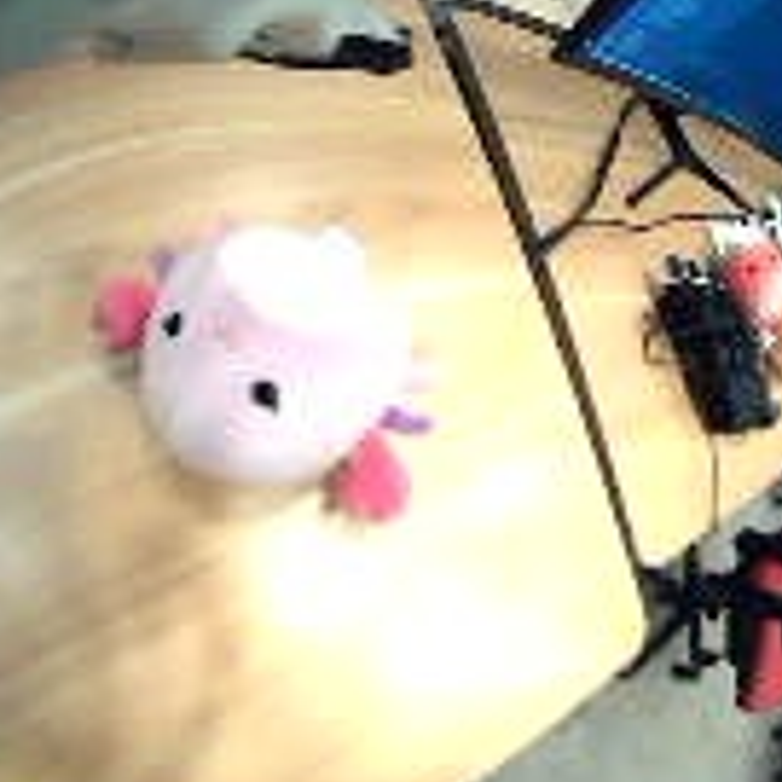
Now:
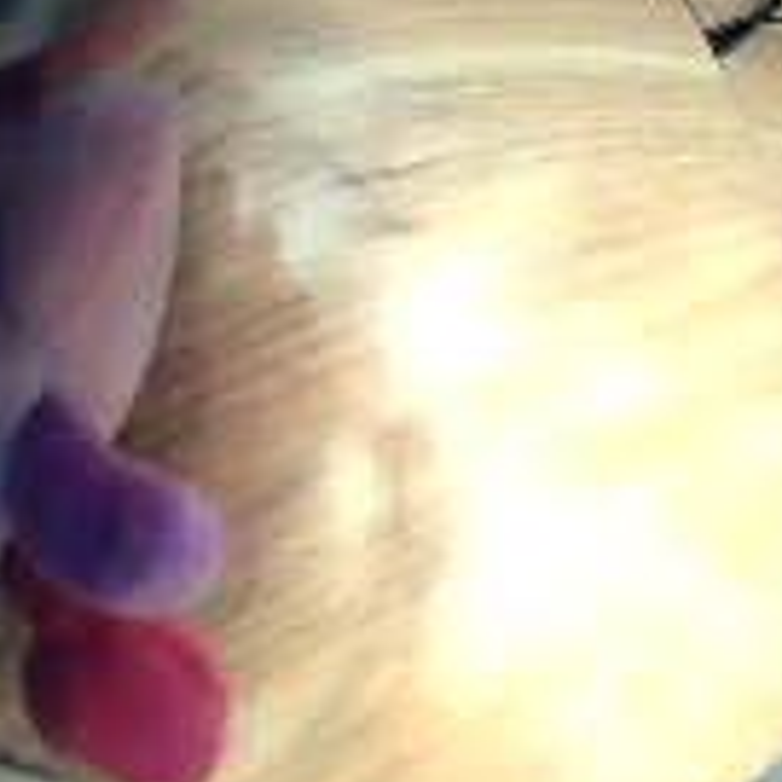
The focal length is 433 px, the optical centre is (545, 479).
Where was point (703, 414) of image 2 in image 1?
[520, 446]
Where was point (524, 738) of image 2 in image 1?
[444, 600]
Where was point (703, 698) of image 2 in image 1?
[543, 599]
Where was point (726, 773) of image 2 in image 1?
[576, 668]
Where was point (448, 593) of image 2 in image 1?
[409, 514]
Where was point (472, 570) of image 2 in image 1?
[419, 505]
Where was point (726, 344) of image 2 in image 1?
[530, 416]
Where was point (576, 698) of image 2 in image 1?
[469, 580]
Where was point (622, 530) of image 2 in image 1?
[484, 495]
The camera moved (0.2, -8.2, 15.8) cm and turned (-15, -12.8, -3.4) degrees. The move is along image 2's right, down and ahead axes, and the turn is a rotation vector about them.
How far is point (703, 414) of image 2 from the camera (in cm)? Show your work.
Same point in image 1: (520, 446)
Lens distortion: small
With the camera's turn undone = (520, 446) rotated by (15, 12.8, 3.4) degrees = (625, 327)
Shift in y = 327 - 414 = -87 px
Pixels from centre = 327 - 479 = -152 px
Depth = (focal length * move down - pixels from centre * move ahead) / shift = (433 * (-8.2) - (-152) * 15.8) / (-87) = (-3550.6 - (-2401.6)) / (-87) = -1149 / (-87) = 13.2 cm
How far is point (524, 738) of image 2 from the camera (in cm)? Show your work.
Same point in image 1: (444, 600)
Lens distortion: too large to triangulate
Depth: about 12.8 cm
